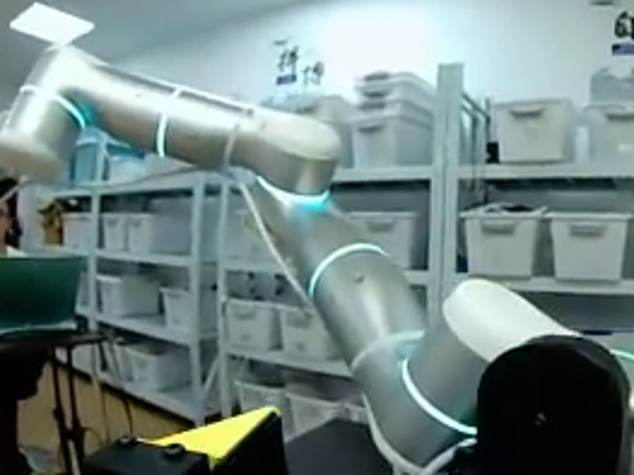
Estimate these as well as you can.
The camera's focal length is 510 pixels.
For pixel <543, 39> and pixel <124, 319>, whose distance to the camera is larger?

pixel <124, 319>

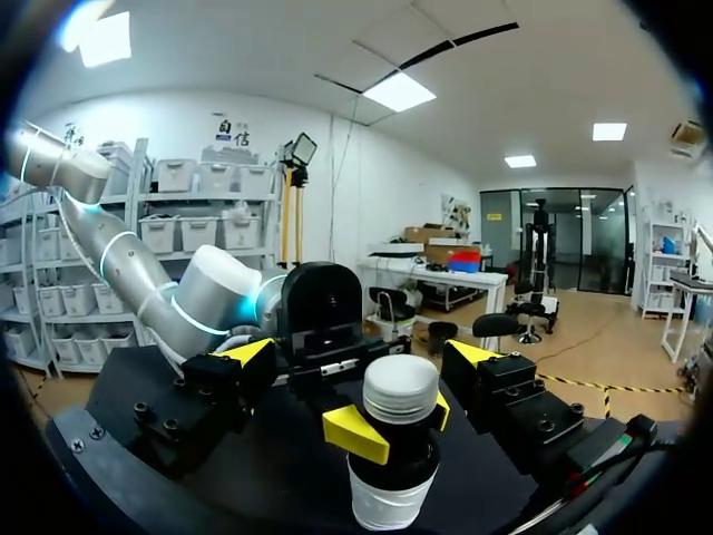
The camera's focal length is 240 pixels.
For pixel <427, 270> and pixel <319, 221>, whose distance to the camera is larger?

pixel <319, 221>

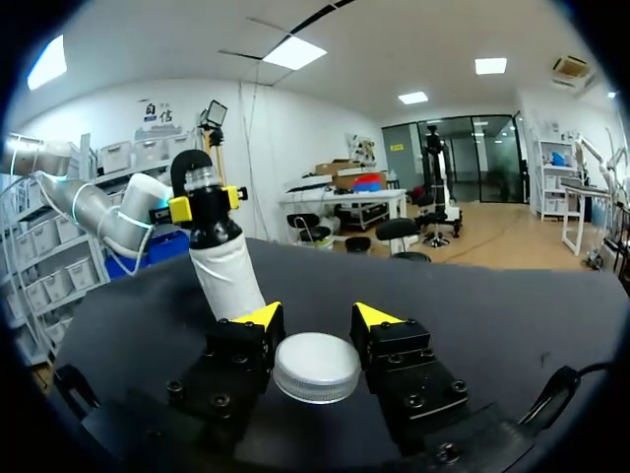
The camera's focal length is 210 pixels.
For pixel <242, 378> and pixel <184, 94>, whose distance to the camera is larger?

pixel <184, 94>

